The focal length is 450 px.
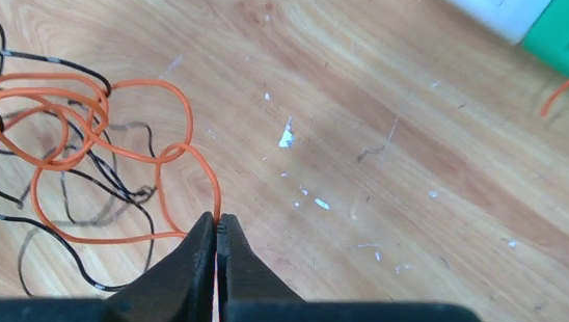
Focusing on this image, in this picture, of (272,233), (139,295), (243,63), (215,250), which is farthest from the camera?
(243,63)

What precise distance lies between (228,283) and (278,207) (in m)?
0.158

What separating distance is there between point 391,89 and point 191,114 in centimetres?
11.6

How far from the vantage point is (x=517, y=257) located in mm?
211

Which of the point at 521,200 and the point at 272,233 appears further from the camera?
the point at 272,233

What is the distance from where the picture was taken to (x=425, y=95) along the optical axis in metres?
0.238

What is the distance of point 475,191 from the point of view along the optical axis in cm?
22.1

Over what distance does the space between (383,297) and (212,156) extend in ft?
0.396

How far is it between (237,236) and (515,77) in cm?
17.5

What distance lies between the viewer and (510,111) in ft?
0.741

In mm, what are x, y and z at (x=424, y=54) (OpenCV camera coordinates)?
(72, -56, 243)

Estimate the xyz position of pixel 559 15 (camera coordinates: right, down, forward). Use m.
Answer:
(0.108, -0.058, 0.188)

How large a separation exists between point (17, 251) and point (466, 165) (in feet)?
0.922

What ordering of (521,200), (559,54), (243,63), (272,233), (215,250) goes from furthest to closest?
(243,63) > (272,233) > (521,200) > (559,54) > (215,250)

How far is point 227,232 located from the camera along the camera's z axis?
12.3cm

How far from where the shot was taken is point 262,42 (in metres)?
0.270

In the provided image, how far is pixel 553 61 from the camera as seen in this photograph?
0.658ft

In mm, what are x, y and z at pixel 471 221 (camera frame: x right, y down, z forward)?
(87, 29, 219)

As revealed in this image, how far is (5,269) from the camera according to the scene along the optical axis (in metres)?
0.283

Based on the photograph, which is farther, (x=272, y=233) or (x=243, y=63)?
(x=243, y=63)

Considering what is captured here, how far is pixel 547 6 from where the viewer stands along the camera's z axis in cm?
19.2

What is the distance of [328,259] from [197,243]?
0.429ft

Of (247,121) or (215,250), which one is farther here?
(247,121)
